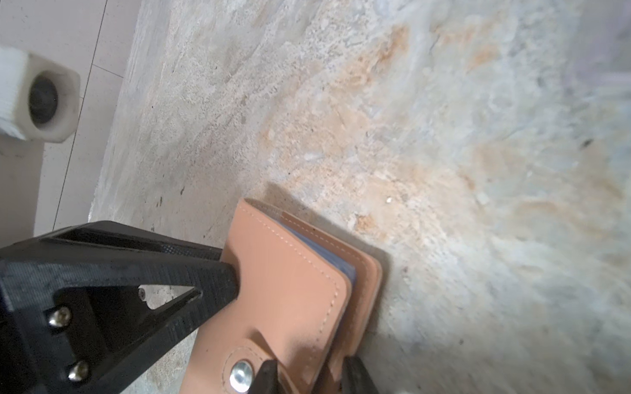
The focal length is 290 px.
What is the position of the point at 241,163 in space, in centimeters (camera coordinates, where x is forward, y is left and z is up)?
(17.3, 4.4, 1.8)

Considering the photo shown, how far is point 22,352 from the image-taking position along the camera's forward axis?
0.099m

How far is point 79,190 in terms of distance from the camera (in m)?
0.556

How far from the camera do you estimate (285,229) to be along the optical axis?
4.46 inches

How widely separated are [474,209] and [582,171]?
2.3 centimetres

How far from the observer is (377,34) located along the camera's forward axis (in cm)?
11.8

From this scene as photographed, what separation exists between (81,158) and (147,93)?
295mm

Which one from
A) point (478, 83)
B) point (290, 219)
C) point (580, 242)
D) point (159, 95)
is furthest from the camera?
point (159, 95)

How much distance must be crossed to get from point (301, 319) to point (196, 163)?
16.4 cm

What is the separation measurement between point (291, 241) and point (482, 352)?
6.7 cm

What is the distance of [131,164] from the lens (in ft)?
1.216

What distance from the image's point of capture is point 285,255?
0.109 m

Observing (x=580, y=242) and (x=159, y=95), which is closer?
(x=580, y=242)

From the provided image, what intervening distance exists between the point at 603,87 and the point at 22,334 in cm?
18.3

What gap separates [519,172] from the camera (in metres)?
0.075

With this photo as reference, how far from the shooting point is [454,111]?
0.090 m

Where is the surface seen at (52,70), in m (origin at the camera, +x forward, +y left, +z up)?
(0.124, 0.112, 0.050)

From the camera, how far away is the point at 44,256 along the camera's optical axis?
0.099 metres

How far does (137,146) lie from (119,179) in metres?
0.071

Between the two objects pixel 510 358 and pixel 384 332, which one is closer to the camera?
pixel 510 358

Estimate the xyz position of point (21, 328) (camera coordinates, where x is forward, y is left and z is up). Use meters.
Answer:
(0.097, 0.103, -0.043)

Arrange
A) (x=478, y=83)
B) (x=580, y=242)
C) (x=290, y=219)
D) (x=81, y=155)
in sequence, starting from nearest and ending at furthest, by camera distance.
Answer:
(x=580, y=242)
(x=478, y=83)
(x=290, y=219)
(x=81, y=155)

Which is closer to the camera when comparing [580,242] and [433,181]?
[580,242]
